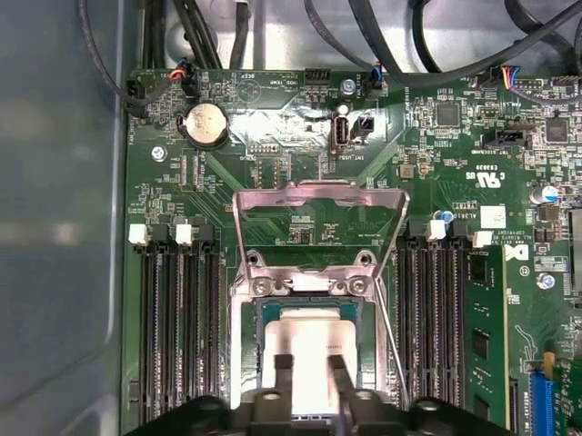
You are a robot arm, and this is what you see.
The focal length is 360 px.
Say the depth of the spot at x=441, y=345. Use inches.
Around 6.9 in.
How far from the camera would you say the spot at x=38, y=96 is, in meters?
Around 0.118 m.
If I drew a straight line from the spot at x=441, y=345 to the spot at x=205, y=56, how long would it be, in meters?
Around 0.192 m.
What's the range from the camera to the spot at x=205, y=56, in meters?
Around 0.192 m.
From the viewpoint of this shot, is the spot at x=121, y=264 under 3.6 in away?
No.
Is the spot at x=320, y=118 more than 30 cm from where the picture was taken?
No.
